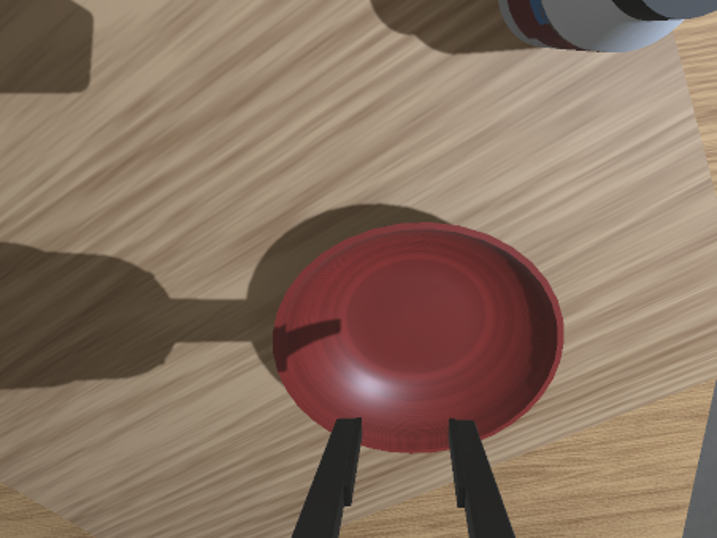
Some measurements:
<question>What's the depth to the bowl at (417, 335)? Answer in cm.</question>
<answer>23.7 centimeters.</answer>
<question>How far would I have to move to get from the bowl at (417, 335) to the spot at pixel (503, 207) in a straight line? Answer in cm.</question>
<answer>8.4 centimeters.</answer>
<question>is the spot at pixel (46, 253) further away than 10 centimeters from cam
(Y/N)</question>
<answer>Y.</answer>
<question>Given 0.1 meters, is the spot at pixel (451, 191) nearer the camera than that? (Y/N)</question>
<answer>N.</answer>
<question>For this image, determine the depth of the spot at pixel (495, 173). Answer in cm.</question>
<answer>19.4 centimeters.</answer>
